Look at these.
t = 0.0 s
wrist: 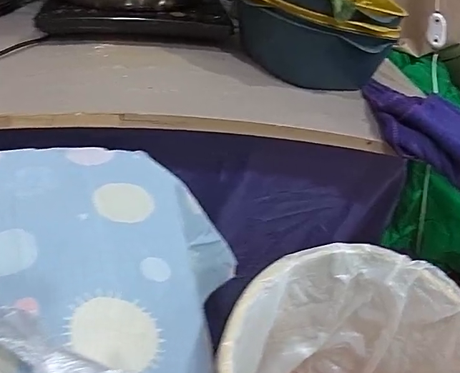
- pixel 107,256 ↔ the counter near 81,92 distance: 22.3cm
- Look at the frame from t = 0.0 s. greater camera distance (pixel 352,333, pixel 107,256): pixel 352,333
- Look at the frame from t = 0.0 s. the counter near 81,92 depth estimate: 46.1cm
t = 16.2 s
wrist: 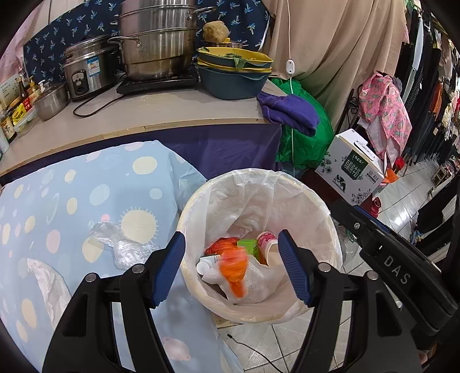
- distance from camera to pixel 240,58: 35.9cm
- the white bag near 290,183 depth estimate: 30.8cm
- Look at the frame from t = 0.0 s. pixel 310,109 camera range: 52.9cm
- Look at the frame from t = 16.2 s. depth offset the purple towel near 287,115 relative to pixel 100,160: 10.9cm
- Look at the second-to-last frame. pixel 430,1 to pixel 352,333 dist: 74.7cm
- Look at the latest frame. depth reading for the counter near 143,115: 39.3cm
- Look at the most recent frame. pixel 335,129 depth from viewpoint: 90.9cm
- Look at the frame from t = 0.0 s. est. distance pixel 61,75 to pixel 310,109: 29.8cm
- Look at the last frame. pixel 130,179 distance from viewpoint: 29.9cm
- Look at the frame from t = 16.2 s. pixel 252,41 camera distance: 60.0cm
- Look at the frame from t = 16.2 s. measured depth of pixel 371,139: 71.5cm
